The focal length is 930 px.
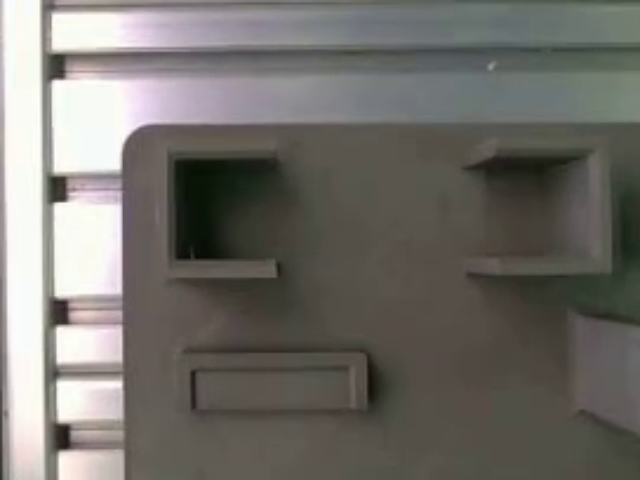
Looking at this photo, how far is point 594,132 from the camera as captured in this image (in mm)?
304

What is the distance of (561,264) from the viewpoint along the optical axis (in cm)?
26.1

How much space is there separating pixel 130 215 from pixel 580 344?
0.148 m

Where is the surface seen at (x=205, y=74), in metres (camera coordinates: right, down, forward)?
(-0.038, -0.054, 0.303)

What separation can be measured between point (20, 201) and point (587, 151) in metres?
0.175

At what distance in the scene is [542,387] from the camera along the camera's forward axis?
11.88 inches

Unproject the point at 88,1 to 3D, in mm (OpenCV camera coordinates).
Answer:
(-76, -78, 299)

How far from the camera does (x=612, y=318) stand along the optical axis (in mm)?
292

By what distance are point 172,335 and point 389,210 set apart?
0.079 meters

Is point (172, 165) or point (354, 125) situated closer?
point (172, 165)

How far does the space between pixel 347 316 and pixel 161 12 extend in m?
0.115

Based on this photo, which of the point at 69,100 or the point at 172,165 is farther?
the point at 69,100

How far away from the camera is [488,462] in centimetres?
30.1

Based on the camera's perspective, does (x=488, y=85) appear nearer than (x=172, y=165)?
No

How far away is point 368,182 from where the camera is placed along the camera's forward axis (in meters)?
0.298

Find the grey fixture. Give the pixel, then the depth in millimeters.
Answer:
(452, 347), 299 millimeters

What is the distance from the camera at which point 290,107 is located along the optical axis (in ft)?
0.991

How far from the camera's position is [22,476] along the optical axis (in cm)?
29.6
